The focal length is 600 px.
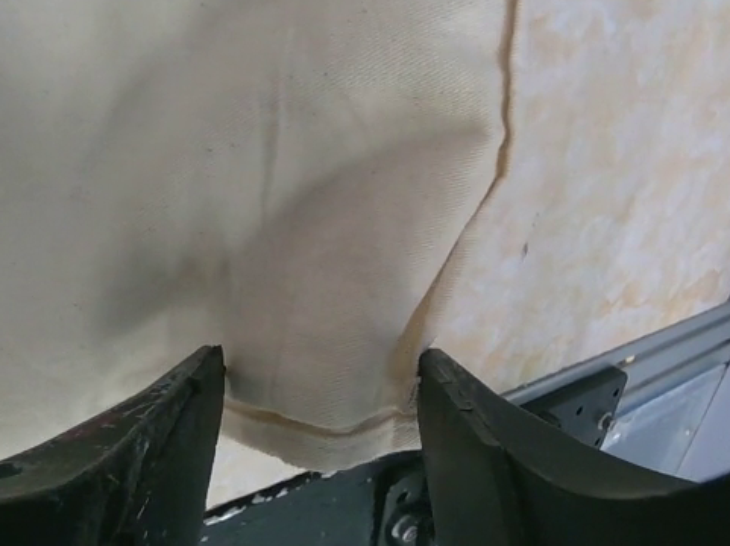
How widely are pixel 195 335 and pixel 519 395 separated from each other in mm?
207

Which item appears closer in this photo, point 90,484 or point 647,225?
point 90,484

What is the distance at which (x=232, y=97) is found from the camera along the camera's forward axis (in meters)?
0.152

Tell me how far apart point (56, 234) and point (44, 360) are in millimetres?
35

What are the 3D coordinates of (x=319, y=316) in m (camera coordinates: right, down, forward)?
(-0.013, 0.012, 0.165)

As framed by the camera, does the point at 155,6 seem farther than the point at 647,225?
No

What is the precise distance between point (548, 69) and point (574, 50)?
0.015 m

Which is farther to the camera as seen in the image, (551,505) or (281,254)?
(281,254)

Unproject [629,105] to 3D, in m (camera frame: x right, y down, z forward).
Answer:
(0.119, -0.076, 0.274)

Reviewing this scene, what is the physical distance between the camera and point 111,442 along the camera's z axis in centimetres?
8.7

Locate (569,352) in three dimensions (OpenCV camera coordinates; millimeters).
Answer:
(117, 46, 345)

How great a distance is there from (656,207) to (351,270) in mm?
235

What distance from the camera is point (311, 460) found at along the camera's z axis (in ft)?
0.552

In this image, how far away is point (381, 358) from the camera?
0.548 ft

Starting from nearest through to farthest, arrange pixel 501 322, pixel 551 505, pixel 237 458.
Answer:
pixel 551 505 → pixel 237 458 → pixel 501 322

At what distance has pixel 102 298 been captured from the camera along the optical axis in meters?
0.153

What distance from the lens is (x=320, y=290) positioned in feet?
0.544

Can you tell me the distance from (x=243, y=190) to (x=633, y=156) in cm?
21.2

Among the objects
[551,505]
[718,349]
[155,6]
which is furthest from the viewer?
[718,349]

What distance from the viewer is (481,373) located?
0.965 ft

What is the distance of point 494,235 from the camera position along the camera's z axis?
0.827 feet

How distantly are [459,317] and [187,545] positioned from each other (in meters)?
0.171

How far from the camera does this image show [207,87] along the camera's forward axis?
0.147 meters
